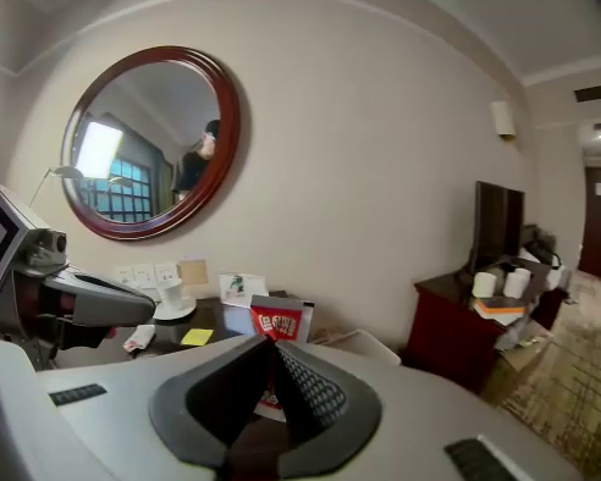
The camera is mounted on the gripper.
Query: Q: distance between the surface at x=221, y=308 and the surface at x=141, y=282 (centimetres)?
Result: About 34.1 centimeters
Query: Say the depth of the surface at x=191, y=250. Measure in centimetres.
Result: About 57.0 centimeters
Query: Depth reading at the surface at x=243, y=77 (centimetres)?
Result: About 52.0 centimeters
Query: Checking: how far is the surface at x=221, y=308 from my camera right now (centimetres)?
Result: About 54.3 centimeters
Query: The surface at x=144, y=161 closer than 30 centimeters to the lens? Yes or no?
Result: No
